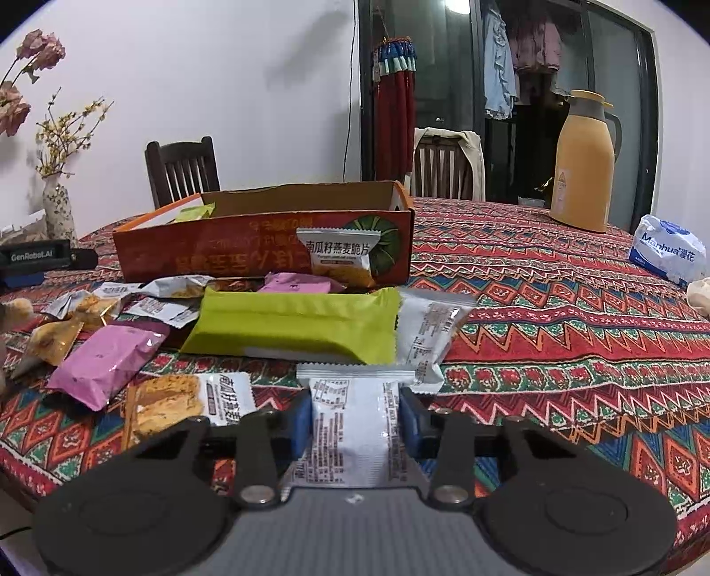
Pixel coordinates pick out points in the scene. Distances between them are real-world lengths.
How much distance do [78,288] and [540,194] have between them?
13.228 feet

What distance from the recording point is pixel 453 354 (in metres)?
0.210

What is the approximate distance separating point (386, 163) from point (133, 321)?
1.547 metres

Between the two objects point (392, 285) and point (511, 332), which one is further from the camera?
point (392, 285)

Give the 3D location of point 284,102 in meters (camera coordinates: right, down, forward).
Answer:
(-0.443, -1.346, 1.687)

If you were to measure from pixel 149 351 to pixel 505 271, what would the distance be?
1.135ft

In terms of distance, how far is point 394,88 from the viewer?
129.5 centimetres

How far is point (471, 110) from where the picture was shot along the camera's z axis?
172.0 cm

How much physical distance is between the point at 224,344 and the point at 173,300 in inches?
3.26

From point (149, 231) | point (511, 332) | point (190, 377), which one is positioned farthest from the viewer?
point (149, 231)

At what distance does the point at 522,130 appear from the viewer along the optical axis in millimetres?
2785

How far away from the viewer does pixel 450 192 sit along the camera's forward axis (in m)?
1.608

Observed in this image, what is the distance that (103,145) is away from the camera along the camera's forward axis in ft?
2.062

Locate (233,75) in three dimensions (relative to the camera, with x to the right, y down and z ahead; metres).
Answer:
(-0.627, -1.250, 1.252)

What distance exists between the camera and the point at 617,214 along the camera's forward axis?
6.182 feet

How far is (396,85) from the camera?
1.285 metres

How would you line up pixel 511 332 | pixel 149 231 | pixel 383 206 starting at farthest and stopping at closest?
pixel 383 206 > pixel 149 231 > pixel 511 332

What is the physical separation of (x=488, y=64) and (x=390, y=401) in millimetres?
2670

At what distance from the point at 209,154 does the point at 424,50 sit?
152.3 centimetres

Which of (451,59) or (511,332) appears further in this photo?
(451,59)

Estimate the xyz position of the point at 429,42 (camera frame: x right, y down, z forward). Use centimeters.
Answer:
(46.9, -178.7, 152.0)

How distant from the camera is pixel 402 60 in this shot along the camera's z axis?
121.2 cm

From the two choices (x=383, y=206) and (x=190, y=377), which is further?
(x=383, y=206)
